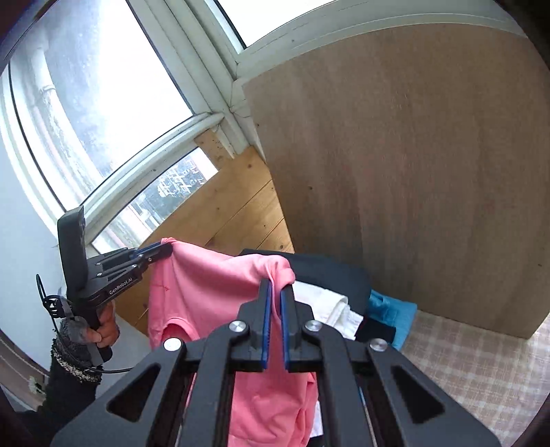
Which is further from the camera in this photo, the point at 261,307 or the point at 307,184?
the point at 307,184

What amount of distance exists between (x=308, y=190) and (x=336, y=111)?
0.147 meters

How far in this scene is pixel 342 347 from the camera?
0.065m

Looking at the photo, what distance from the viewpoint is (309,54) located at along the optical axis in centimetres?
20.8

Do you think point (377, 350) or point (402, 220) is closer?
point (377, 350)

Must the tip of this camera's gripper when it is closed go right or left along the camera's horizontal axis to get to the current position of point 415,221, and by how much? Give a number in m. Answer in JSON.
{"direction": "right", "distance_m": 0.181}

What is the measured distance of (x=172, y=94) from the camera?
37.8 centimetres

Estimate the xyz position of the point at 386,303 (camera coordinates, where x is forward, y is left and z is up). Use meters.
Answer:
(0.245, -0.150, -0.101)

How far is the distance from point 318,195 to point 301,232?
4.18 inches

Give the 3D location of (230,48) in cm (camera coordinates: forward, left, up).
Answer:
(29.4, 8.7, 34.9)

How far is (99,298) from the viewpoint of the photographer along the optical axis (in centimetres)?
14.2

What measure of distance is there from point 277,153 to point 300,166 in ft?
0.173

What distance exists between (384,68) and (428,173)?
5.07 inches

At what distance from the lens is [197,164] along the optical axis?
1.359ft

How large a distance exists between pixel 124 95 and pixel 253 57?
0.980 feet

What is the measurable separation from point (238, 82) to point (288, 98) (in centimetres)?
14.3

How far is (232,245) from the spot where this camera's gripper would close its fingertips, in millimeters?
334

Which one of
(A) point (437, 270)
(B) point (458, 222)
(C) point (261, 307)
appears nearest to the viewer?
(C) point (261, 307)

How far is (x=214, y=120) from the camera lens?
1.336ft

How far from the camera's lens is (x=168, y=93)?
37.2 cm

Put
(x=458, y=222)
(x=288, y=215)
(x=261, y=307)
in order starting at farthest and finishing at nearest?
(x=288, y=215), (x=458, y=222), (x=261, y=307)

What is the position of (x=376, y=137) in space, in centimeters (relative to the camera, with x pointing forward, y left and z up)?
(21.9, -12.2, 11.0)

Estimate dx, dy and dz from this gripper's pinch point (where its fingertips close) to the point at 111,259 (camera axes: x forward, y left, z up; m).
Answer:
(0.062, 0.192, 0.000)

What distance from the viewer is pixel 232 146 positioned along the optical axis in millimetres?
468

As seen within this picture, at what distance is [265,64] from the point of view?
273 millimetres

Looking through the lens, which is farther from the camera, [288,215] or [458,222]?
[288,215]

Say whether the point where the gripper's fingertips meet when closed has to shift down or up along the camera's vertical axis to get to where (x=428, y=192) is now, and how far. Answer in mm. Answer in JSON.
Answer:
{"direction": "up", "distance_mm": 78}
